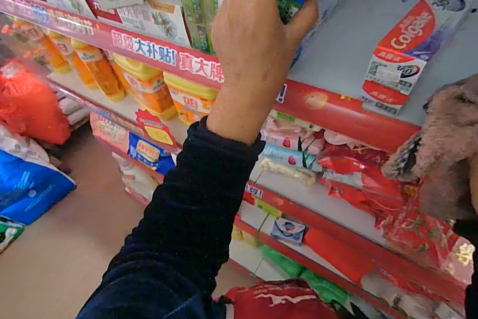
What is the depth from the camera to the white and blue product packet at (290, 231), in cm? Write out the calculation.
Edges: (272, 226), (304, 236)
True size parallel to the image plane ≈ 10.9 cm
Size in the image = sqrt((304 - 272)^2 + (236 - 226)^2) = 34 px
Focal length ≈ 250 px
Depth = focal length * true size / size in the image = 250 * 10.9 / 34 = 80.1 cm
